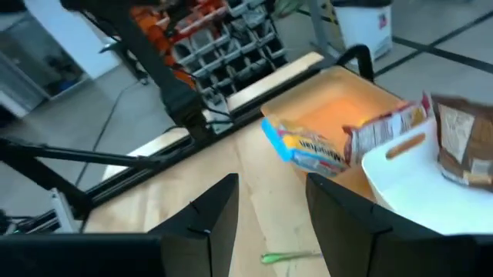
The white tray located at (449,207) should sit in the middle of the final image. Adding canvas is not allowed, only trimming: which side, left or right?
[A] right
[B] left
[B]
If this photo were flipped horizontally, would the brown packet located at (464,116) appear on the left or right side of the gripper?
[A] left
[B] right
[A]
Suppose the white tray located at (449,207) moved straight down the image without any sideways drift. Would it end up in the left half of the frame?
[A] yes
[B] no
[B]
